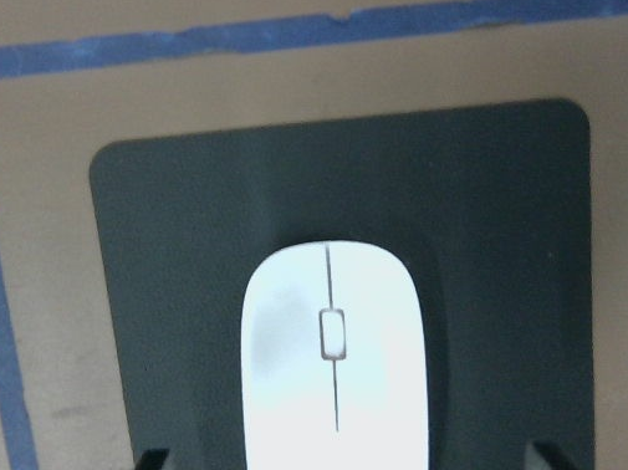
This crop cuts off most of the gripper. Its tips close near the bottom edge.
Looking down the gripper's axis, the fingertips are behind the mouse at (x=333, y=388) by 2.8 cm.
